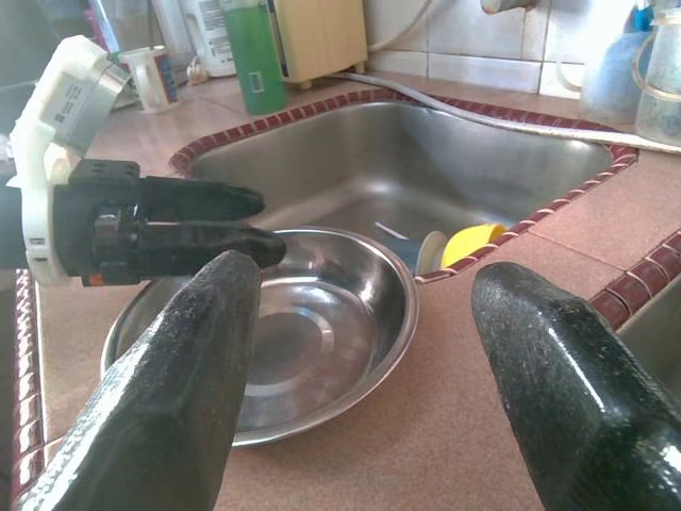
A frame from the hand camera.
From the viewpoint of this photo, the spot at pixel (533, 229) is 279mm away.
The 3D distance between the spot at pixel (236, 102) and the spot at pixel (533, 229) comes to 556mm.
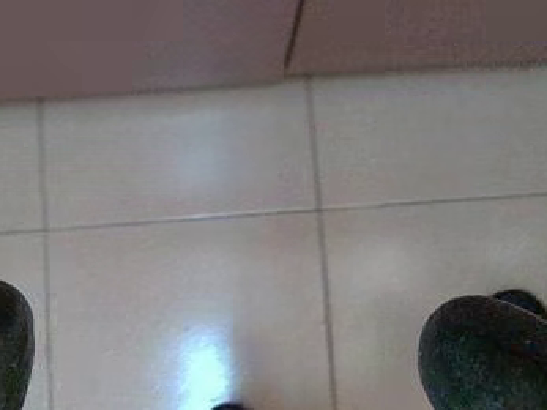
From the viewpoint of this photo, the spot at pixel (267, 21) is 562mm away.
The 3D distance between the spot at pixel (156, 354) and the spot at pixel (358, 305) comes to 216mm.
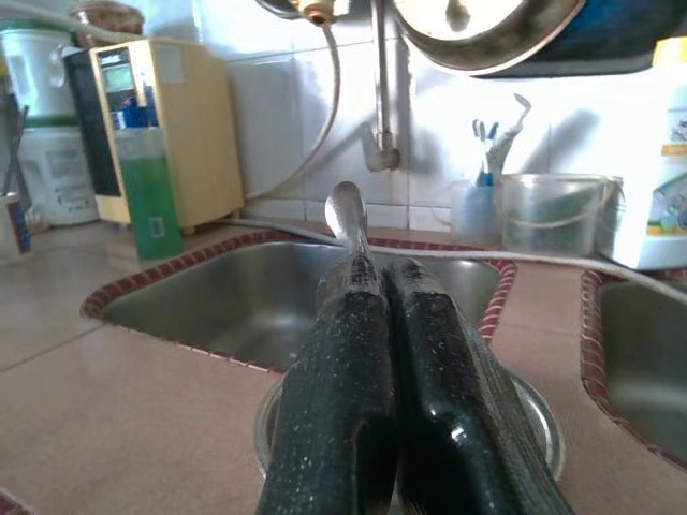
From the viewpoint of this photo, the spot at pixel (662, 318) is 455mm away.
The 3D distance between the spot at pixel (223, 184) and the spot at pixel (261, 351) comes to 286mm.
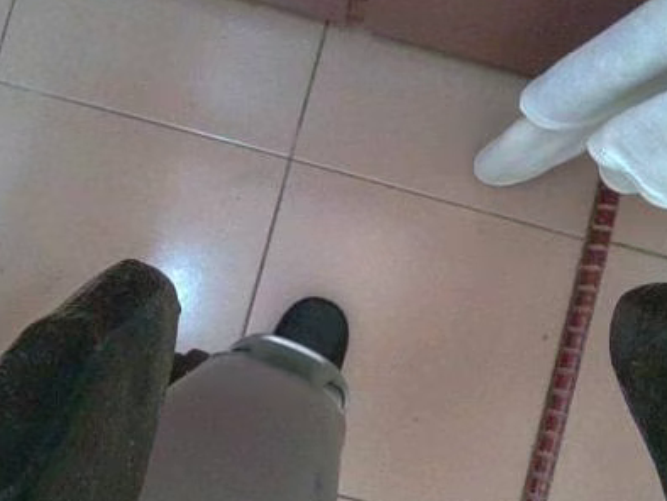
From the viewpoint of this photo, the spot at pixel (452, 374) is 652mm away.
The 3D distance between the spot at pixel (342, 148) and the spot at pixel (452, 374) comes to 242mm.
